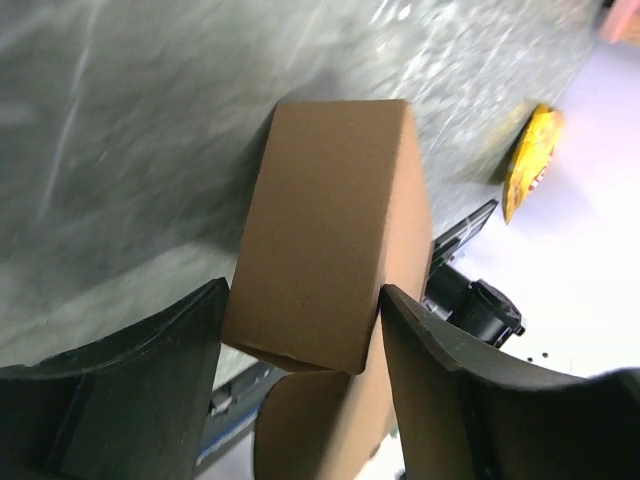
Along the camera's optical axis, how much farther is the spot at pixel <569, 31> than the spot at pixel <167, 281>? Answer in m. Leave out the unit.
0.240
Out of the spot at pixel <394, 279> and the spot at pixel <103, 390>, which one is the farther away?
spot at pixel <394, 279>
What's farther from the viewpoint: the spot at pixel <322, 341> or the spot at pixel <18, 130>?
spot at pixel <322, 341>
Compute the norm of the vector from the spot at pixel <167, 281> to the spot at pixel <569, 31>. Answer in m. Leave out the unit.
0.472
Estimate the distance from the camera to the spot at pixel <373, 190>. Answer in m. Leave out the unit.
0.133
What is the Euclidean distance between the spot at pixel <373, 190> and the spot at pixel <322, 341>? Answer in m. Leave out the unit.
0.053
